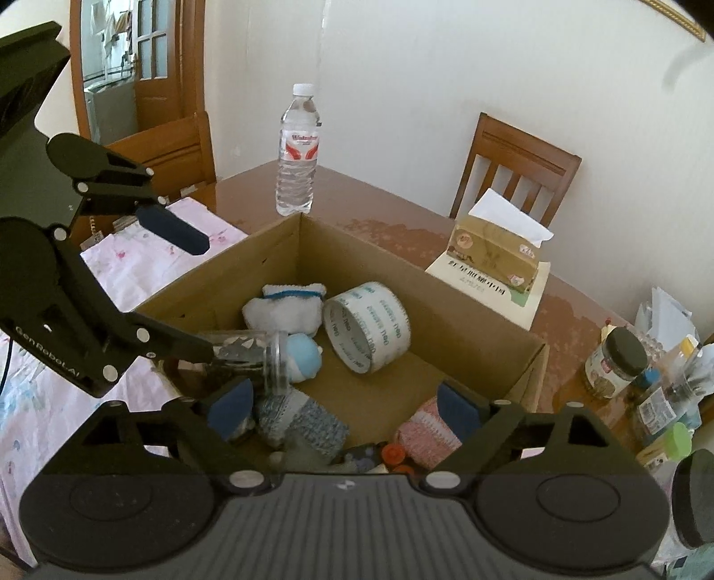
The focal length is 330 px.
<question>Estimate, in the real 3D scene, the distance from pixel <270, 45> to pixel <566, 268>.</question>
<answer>167.5cm</answer>
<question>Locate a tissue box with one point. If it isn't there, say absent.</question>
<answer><496, 254></answer>
